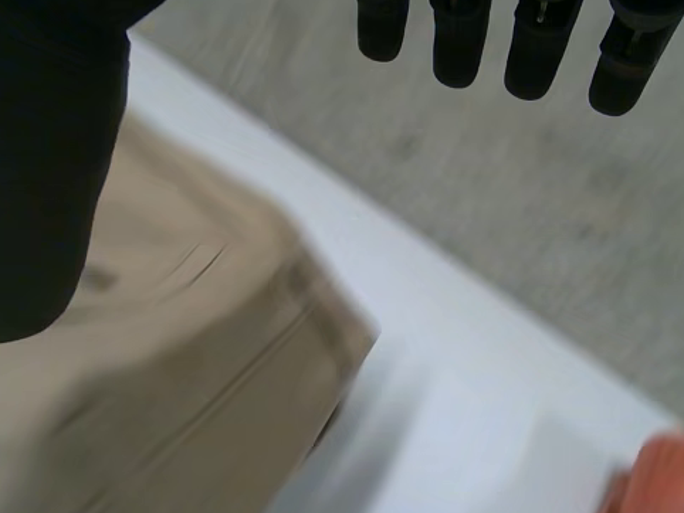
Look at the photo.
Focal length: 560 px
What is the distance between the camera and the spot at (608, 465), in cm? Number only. 39.5
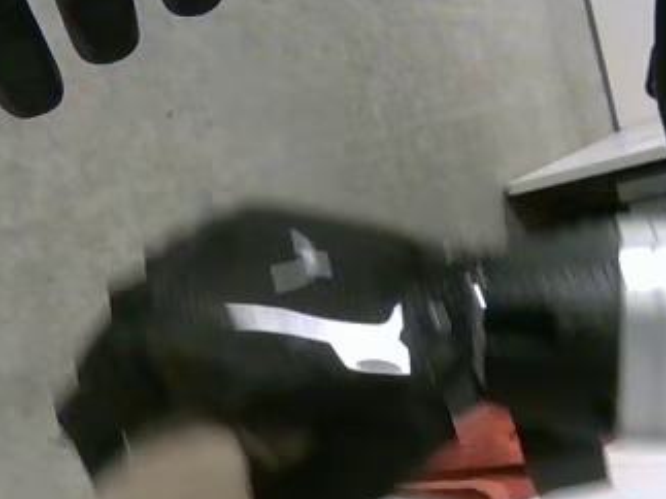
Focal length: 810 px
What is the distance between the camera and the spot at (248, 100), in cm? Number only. 106.0
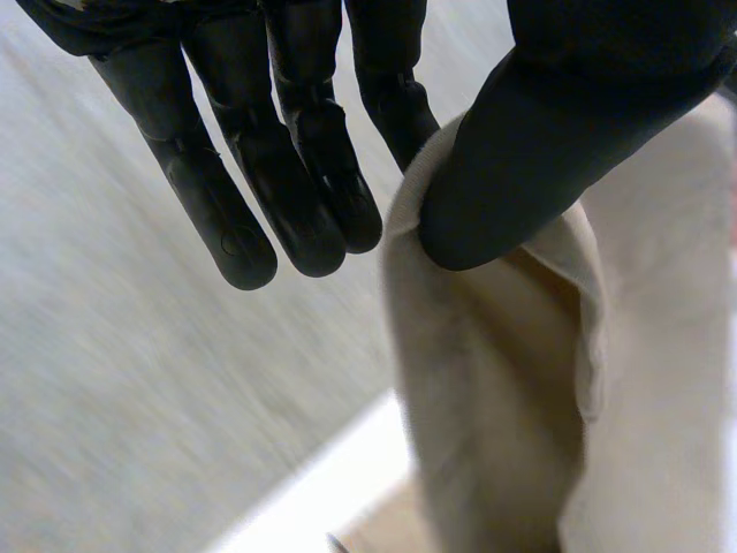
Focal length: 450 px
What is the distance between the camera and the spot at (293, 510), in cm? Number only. 60.5
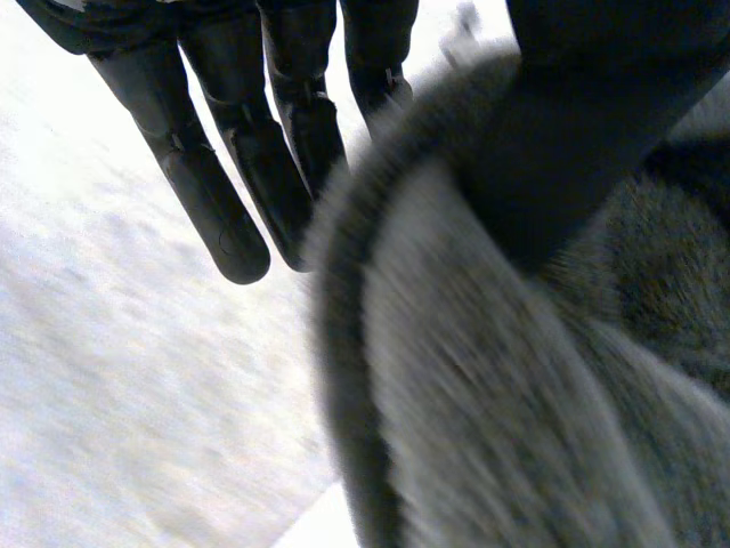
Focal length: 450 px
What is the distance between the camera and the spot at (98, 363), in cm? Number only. 52.4
